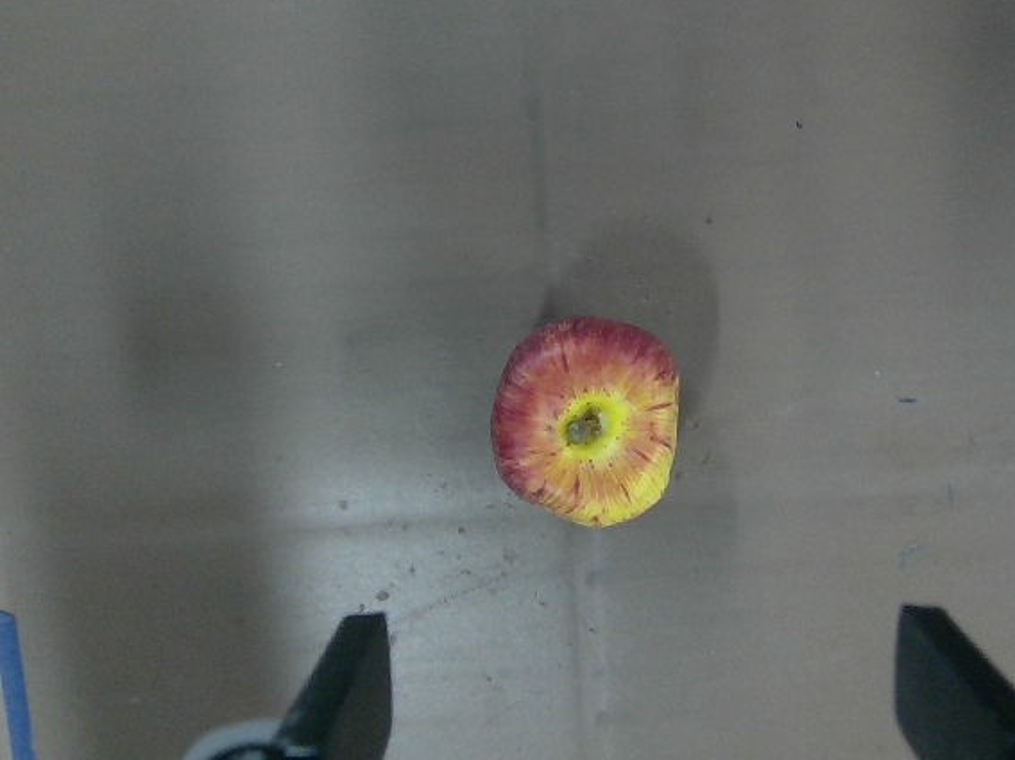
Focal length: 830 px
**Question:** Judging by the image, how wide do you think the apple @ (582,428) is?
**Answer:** around 0.058 meters

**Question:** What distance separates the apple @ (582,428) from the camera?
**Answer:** around 0.262 meters

